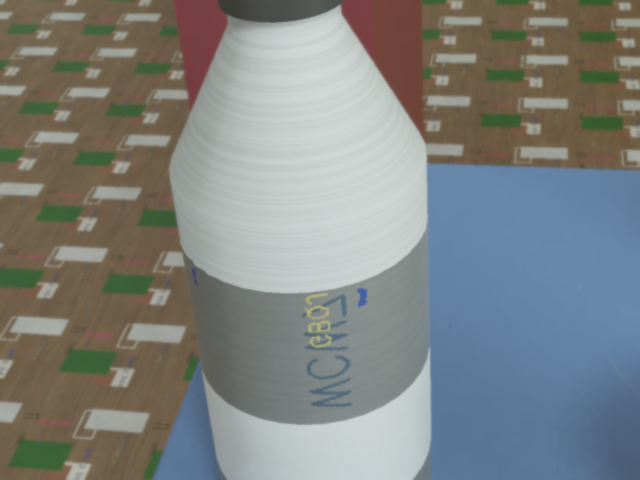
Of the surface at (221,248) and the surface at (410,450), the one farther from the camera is the surface at (410,450).
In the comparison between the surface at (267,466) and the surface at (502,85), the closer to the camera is the surface at (267,466).
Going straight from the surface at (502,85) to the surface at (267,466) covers 203 cm.
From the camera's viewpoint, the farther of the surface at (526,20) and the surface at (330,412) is the surface at (526,20).
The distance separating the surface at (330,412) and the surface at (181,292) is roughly 150 cm.
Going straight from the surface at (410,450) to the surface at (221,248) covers 9 cm.
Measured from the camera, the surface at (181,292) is 177 cm away.
